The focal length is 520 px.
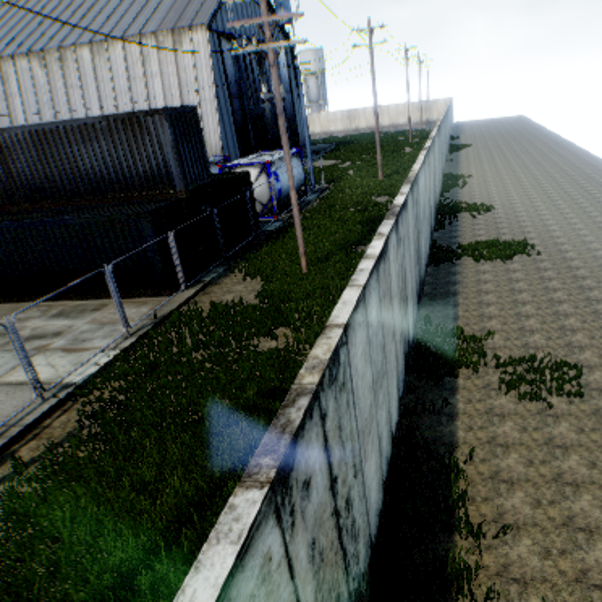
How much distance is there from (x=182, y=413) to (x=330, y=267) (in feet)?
32.1

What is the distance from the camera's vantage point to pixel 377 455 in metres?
7.12

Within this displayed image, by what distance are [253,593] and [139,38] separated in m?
48.7

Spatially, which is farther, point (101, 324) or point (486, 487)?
point (101, 324)

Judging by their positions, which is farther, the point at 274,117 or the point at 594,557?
the point at 274,117

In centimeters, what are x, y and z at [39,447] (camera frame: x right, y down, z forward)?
(-554, 320, 1133)

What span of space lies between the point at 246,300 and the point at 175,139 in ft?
21.5

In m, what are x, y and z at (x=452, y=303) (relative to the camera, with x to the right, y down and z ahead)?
(4.65, 0.12, 15.52)

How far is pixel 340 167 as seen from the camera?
4810 centimetres

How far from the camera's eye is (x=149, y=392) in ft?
41.7

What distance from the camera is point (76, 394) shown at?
1304cm

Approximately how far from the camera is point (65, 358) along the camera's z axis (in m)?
15.4

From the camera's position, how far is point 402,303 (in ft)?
34.5

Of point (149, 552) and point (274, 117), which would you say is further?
point (274, 117)

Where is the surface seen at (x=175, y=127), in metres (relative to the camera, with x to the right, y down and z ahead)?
(-4.39, -6.09, 20.35)

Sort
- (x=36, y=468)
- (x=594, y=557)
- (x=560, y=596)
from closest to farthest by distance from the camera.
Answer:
(x=560, y=596) < (x=594, y=557) < (x=36, y=468)

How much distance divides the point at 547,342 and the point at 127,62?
43004 millimetres

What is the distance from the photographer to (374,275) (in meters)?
7.29

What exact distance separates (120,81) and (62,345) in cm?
3542

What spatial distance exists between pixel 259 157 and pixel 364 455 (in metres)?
28.5

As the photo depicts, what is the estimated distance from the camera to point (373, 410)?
6.84 m

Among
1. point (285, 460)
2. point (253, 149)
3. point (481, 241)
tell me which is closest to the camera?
point (285, 460)

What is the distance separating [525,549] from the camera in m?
6.62
